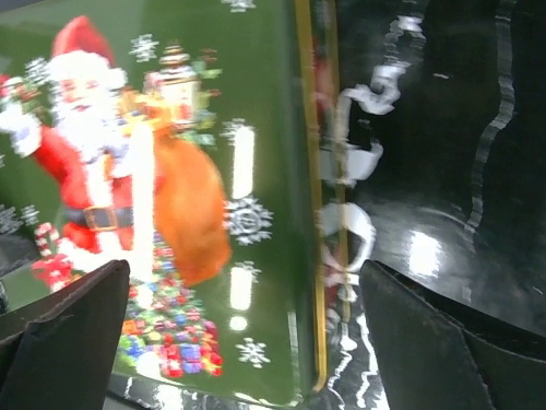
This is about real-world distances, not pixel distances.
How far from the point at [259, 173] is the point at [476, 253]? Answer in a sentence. As the crow flies, the point at [476, 253] to the point at [259, 173] is 4.3 inches.
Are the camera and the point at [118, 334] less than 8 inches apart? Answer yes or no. Yes
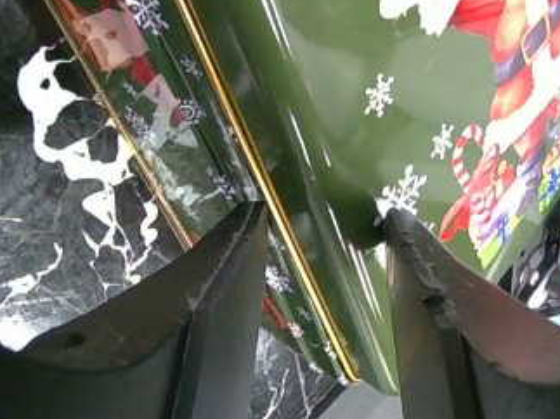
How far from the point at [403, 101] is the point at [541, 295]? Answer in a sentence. As the crow flies, the point at [541, 295] to the point at [403, 101] is 14.7 inches.
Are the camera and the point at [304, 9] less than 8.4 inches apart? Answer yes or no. Yes
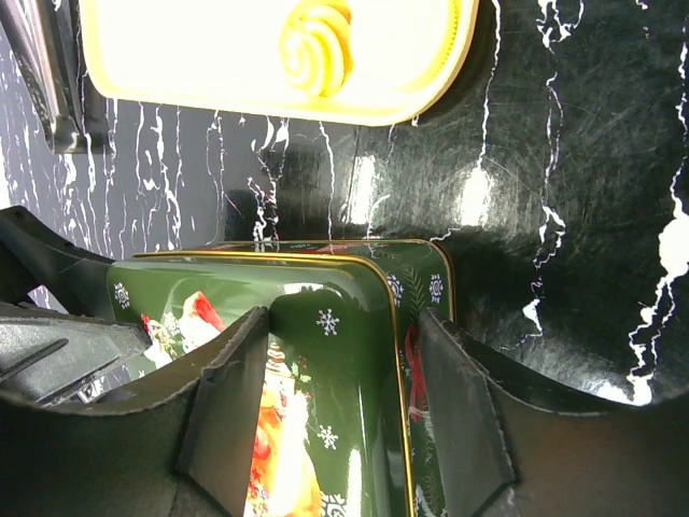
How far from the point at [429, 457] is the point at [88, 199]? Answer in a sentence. As the crow flies, the point at [88, 199] to the point at [429, 457] is 15.5 inches.
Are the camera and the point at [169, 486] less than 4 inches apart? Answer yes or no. Yes
